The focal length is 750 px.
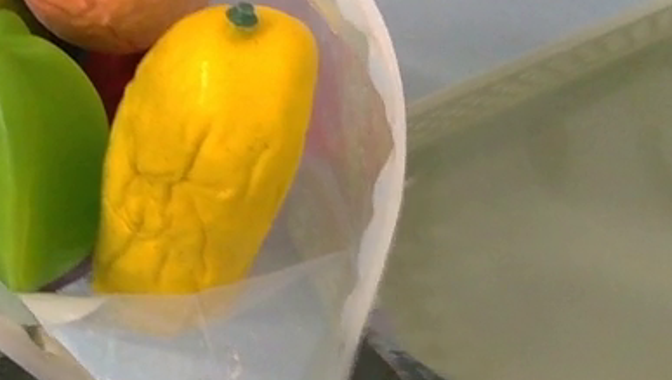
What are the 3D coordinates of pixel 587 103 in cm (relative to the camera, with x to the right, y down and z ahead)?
(12.9, -4.4, 43.1)

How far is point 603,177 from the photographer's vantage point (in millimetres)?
427

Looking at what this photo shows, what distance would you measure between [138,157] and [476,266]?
25.5cm

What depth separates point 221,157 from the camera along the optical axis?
166 mm

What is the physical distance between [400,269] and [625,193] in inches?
5.29

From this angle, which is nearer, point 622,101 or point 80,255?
point 80,255

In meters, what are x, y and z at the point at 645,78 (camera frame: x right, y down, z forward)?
(0.162, -0.058, 0.446)

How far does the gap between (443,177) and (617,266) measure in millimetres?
105

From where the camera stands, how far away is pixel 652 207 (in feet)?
1.421

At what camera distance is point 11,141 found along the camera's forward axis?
16.7cm

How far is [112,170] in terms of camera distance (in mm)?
178

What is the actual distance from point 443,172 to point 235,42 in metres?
0.247

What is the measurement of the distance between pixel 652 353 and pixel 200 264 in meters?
0.314

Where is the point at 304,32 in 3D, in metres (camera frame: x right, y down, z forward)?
(-0.008, -0.034, 0.169)

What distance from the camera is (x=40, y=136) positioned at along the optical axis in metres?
0.173

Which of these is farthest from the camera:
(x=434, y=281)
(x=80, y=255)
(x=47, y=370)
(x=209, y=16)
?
(x=434, y=281)

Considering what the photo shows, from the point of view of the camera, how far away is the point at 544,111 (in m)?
0.421

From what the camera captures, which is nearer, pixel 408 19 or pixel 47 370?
pixel 47 370

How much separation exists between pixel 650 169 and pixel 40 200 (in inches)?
13.92

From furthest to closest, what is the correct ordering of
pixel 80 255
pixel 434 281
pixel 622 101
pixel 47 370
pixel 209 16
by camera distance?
pixel 622 101 > pixel 434 281 > pixel 80 255 > pixel 209 16 > pixel 47 370

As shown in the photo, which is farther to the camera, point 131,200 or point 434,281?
point 434,281

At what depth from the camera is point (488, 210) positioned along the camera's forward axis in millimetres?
402

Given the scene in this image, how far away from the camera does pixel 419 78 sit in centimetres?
40.5
